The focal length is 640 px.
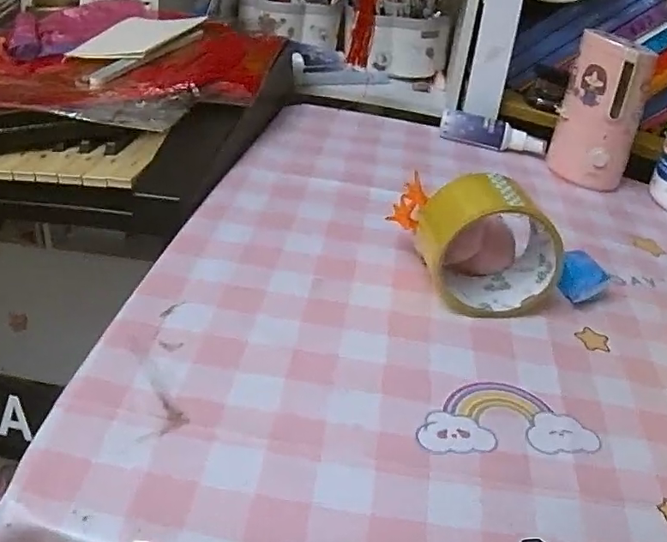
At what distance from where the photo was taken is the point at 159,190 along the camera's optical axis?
50.0cm

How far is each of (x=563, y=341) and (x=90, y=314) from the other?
886mm

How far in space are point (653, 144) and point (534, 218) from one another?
0.46 metres

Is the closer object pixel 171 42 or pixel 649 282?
pixel 649 282

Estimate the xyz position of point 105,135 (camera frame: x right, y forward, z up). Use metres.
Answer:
(-0.205, 0.555, 0.130)

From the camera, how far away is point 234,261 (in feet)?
1.42

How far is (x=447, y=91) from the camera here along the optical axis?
811 mm

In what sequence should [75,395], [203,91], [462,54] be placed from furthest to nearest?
[462,54] > [203,91] > [75,395]

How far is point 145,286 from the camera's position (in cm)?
39.8

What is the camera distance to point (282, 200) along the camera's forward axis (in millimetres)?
519

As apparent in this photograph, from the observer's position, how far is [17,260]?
1031 millimetres

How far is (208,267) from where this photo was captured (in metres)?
0.42

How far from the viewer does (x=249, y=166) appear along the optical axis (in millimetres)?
568

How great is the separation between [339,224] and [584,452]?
0.26 metres

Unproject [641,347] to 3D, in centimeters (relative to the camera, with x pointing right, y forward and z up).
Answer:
(21.6, 41.1, -4.7)

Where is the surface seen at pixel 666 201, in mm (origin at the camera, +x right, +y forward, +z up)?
(364, 640, 90)

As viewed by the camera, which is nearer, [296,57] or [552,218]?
[552,218]

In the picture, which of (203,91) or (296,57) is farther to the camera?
(296,57)

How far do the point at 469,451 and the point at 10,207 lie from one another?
432 millimetres

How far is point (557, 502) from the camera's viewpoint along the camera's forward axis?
0.29 m

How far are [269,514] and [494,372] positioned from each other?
0.549 feet

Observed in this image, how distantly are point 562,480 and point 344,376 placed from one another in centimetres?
13.0

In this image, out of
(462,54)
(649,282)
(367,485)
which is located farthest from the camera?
(462,54)
